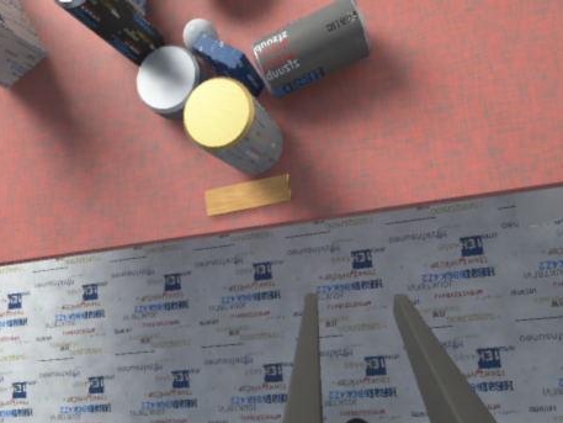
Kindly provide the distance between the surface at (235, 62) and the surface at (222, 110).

About 7.4 centimetres

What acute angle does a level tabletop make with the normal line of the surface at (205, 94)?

About 89 deg

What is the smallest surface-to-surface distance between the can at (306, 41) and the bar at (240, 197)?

About 8.6 centimetres

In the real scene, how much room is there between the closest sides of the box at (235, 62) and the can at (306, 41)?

About 0.6 centimetres

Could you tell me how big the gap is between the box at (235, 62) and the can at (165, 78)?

About 1.4 centimetres

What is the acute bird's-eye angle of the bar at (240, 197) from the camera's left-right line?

About 8 deg

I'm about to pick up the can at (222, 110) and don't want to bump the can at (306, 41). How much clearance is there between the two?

About 1.9 centimetres

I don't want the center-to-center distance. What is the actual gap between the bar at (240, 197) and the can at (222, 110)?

About 0.7 centimetres

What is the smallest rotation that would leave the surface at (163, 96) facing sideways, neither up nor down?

About 90 deg

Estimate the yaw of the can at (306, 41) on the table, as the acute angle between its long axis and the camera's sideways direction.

About 21 deg

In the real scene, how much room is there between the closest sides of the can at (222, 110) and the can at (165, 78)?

About 5.0 centimetres

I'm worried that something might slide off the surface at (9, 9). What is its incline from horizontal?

About 90 deg

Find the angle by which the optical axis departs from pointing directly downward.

About 17 deg

